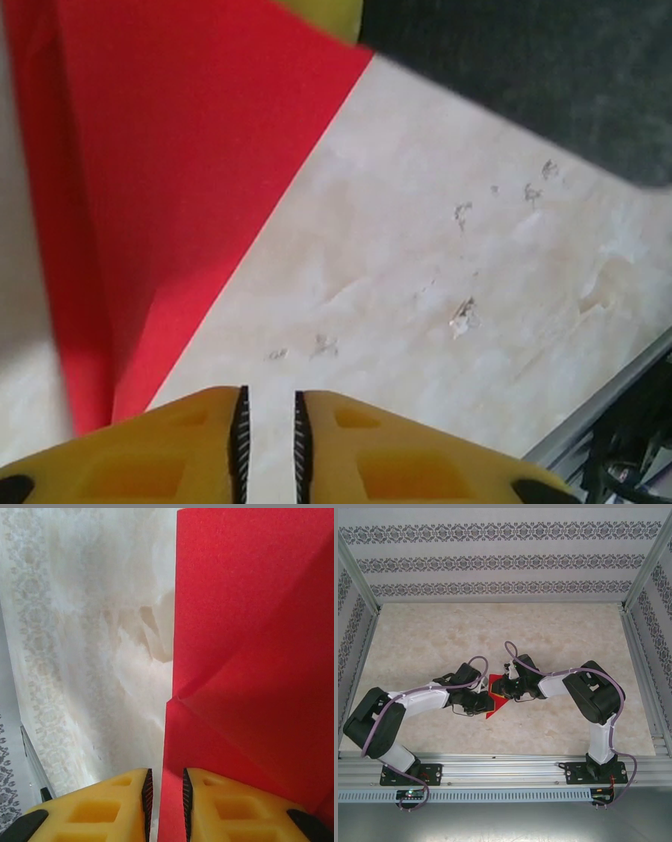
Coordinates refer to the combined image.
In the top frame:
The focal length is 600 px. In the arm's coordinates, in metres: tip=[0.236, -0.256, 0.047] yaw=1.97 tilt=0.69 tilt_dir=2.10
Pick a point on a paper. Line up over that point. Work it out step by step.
Paper: at (174, 136)
Going straight down, the gripper lands at: (168, 325)
Offset right in the picture ≈ 0.003 m
Offset up in the picture ≈ 0.039 m
Picture right, in the arm's axes = (cos(yaw), sin(yaw)) = (cos(1.97), sin(1.97)) = (-0.389, 0.921)
Picture up, in the arm's axes = (-sin(yaw), cos(yaw)) = (-0.921, -0.389)
Move = offset right × picture right + offset up × picture up = 0.003 × (-0.389, 0.921) + 0.039 × (-0.921, -0.389) = (-0.037, -0.012) m
New position = tip + move = (0.236, -0.256) + (-0.037, -0.012) = (0.199, -0.268) m
Length of the move = √((-0.037)² + (-0.012)²) = 0.039 m
Lined up already (within 0.02 m)? 0.039 ≥ 0.02, so no
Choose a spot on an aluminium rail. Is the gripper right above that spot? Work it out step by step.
Aluminium rail: at (566, 441)
Going straight down, the gripper lands at: (168, 325)
Offset right in the picture ≈ 0.219 m
Offset up in the picture ≈ -0.157 m
Picture right, in the arm's axes = (cos(yaw), sin(yaw)) = (cos(1.97), sin(1.97)) = (-0.389, 0.921)
Picture up, in the arm's axes = (-sin(yaw), cos(yaw)) = (-0.921, -0.389)
Move = offset right × picture right + offset up × picture up = 0.219 × (-0.389, 0.921) + (-0.157) × (-0.921, -0.389) = (0.059, 0.263) m
New position = tip + move = (0.236, -0.256) + (0.059, 0.263) = (0.295, 0.007) m
Length of the move = √(0.059² + 0.263²) = 0.270 m
Lined up (within 0.02 m)? 0.270 ≥ 0.02, so no
